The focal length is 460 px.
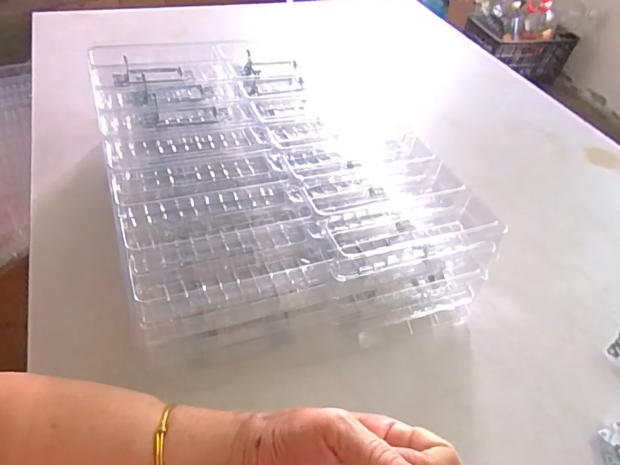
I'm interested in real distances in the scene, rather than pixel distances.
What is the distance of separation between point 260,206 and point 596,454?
372 millimetres

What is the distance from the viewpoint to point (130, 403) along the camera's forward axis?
324 mm

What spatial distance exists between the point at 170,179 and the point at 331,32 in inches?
29.36

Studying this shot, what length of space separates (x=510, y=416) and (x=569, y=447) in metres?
0.051

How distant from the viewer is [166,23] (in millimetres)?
985

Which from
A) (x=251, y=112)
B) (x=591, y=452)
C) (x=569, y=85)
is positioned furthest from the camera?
(x=569, y=85)

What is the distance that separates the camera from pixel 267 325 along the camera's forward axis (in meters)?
0.396

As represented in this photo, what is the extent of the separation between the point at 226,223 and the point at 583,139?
25.86 inches

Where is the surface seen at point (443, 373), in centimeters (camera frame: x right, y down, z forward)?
(12.8, 13.6, 45.4)

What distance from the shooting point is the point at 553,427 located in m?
0.441

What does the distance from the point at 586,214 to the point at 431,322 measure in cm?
32.4

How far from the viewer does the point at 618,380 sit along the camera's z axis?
0.480m

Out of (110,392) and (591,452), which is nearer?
(110,392)

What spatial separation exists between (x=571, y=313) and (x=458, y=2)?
93.37 inches

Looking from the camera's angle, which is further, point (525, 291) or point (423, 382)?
point (525, 291)

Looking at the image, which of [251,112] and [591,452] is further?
[251,112]

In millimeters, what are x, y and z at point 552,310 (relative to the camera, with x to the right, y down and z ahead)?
(268, 87, 535)

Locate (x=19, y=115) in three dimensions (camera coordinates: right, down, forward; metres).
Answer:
(-0.577, -0.232, 0.856)

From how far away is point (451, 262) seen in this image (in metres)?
0.466

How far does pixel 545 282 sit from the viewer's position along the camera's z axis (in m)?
0.559

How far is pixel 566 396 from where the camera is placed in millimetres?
467

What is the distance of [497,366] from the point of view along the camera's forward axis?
1.563 feet

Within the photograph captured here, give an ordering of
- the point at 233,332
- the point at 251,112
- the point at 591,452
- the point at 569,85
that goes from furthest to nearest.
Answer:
the point at 569,85 > the point at 251,112 > the point at 591,452 > the point at 233,332
